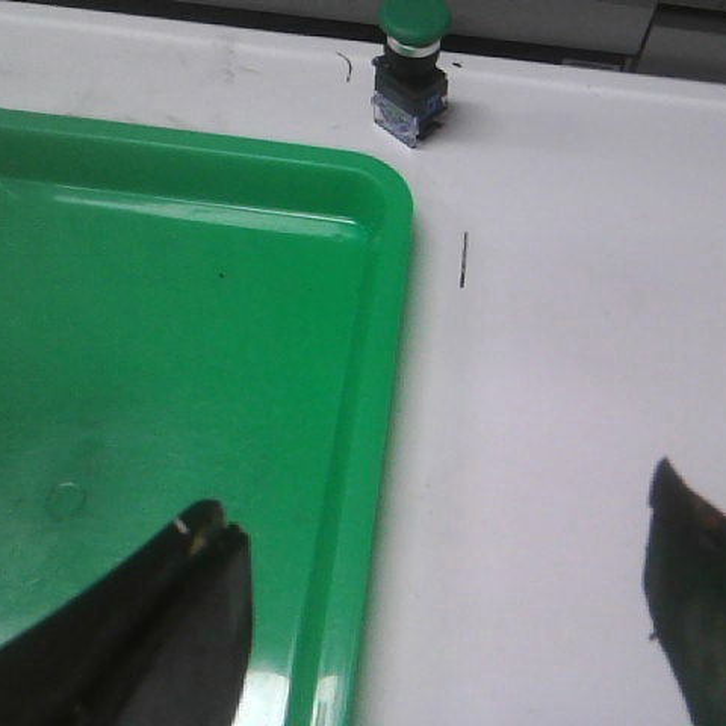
Query: If the end effector should aim straight at the green button near (427, 26), what in-plane move is needed in cm? Use signs: + is right and down.
Result: (-1, -9)
Query: sideways offset the green tray near (176, 301) vs gripper
Measure in cm. Positive means right.
Result: -13
Query: The green tray near (176, 301) is how far from the camera in cm?
Result: 37
Query: If we only count the gripper's forward direction, how far is the green button near (427, 26) from the fingertips in cm?
Result: 32
